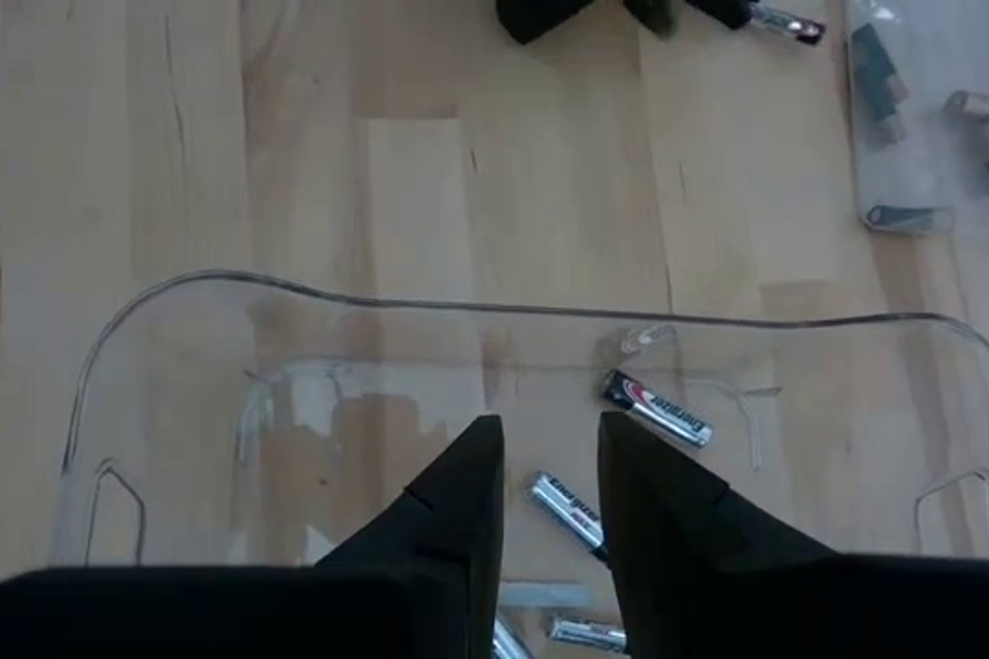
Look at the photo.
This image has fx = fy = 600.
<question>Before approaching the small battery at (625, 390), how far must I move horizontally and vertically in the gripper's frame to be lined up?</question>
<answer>right 4.8 cm and down 5.4 cm</answer>
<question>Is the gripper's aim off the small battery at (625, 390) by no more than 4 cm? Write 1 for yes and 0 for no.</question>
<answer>0</answer>
